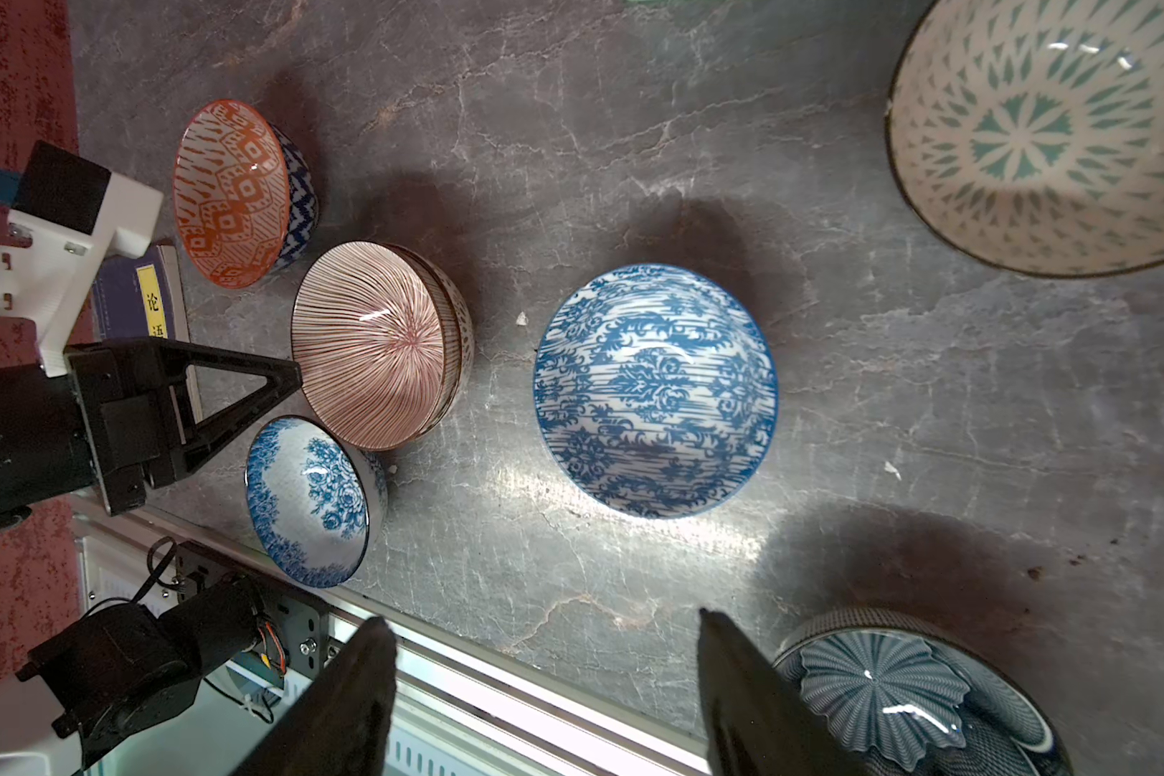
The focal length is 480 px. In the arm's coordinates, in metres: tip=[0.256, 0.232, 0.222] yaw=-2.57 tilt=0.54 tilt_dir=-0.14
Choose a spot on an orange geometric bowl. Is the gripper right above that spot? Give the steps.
Orange geometric bowl: pixel (229, 164)
Where the gripper would land: (686, 426)
Gap right in the picture ≈ -0.337 m
Gap up in the picture ≈ 0.161 m
Picture right, in the arm's axes = (cos(yaw), sin(yaw)) = (cos(-2.57), sin(-2.57)) = (-0.841, -0.541)
Picture up, in the arm's axes = (-sin(yaw), cos(yaw)) = (0.541, -0.841)
Move = gap right × picture right + gap up × picture up = -0.337 × (-0.841, -0.541) + 0.161 × (0.541, -0.841) = (0.371, 0.047) m
New position = tip + move = (0.256, 0.232) + (0.371, 0.047) = (0.627, 0.279) m
Length of the move = √(0.371² + 0.047²) = 0.374 m
Lined up (within 0.02 m)? 0.374 ≥ 0.02, so no
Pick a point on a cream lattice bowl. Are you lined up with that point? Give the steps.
Cream lattice bowl: pixel (1061, 113)
Where the gripper would land: (686, 426)
Gap right in the picture ≈ 0.148 m
Gap up in the picture ≈ 0.139 m
Picture right, in the arm's axes = (cos(yaw), sin(yaw)) = (cos(-2.57), sin(-2.57)) = (-0.841, -0.541)
Picture up, in the arm's axes = (-sin(yaw), cos(yaw)) = (0.541, -0.841)
Move = gap right × picture right + gap up × picture up = 0.148 × (-0.841, -0.541) + 0.139 × (0.541, -0.841) = (-0.049, -0.197) m
New position = tip + move = (0.256, 0.232) + (-0.049, -0.197) = (0.207, 0.035) m
Length of the move = √((-0.049)² + (-0.197)²) = 0.203 m
Lined up (within 0.02 m)? 0.203 ≥ 0.02, so no
